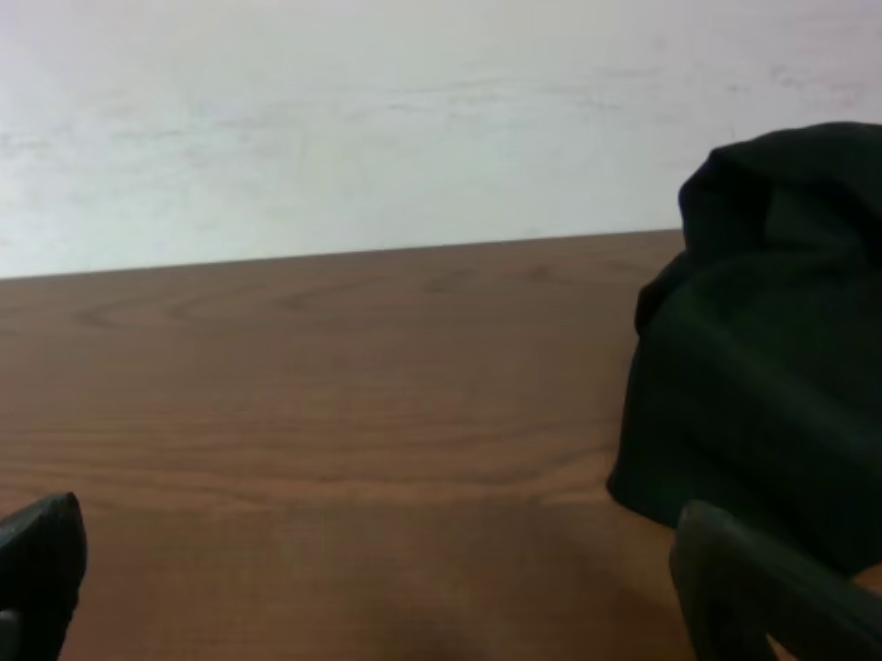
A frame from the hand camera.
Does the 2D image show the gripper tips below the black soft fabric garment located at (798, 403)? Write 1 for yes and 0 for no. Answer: 1
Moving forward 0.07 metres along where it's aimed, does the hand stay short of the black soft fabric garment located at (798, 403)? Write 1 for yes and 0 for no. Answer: 1
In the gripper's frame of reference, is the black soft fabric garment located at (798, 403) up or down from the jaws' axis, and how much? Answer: down by 0.061 metres
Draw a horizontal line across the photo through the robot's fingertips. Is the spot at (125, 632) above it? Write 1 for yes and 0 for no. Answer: 0
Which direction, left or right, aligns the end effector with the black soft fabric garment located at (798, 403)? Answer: right
